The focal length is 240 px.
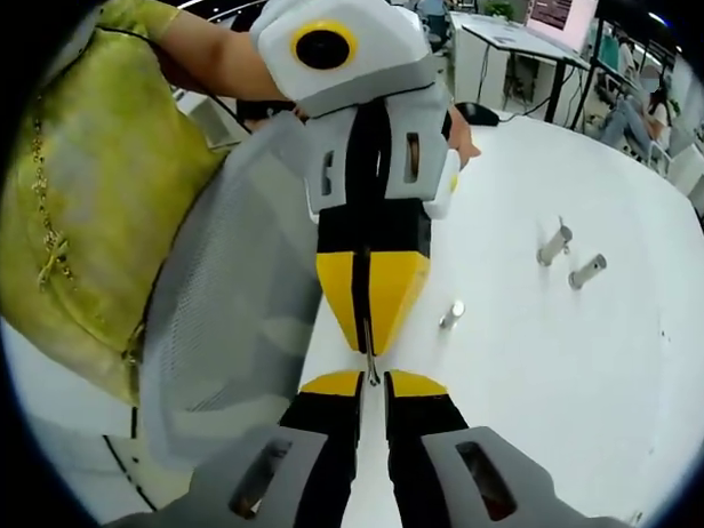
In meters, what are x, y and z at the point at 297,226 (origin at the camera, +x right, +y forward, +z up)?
(-0.072, 0.313, 0.049)

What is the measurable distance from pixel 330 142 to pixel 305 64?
4.8cm

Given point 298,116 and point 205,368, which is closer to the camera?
point 205,368

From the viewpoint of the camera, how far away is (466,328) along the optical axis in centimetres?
24.0

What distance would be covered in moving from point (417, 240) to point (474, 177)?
12.28 inches

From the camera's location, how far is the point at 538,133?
345 mm

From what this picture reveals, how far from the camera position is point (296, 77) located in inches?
3.52

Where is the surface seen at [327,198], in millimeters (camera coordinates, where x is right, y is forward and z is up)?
(-13, 118, 33)

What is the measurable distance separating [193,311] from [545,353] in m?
0.387

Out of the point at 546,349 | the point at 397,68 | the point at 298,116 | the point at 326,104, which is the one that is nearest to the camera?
the point at 397,68

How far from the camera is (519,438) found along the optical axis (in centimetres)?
16.4

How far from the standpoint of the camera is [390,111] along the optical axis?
0.334ft

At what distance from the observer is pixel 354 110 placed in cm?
11.4

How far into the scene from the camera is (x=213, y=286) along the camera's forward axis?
0.730 feet

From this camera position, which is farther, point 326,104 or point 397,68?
point 326,104

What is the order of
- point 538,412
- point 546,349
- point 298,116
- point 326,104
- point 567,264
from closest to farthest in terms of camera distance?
point 326,104
point 538,412
point 546,349
point 567,264
point 298,116

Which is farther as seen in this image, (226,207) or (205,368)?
(226,207)

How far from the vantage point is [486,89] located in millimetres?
1256

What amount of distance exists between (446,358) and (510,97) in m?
2.441

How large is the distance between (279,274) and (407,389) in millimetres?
240

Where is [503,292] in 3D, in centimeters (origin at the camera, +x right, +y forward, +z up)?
(17.9, 24.5, -3.3)

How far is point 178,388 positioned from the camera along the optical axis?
0.172 m

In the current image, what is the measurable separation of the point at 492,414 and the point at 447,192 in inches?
9.38
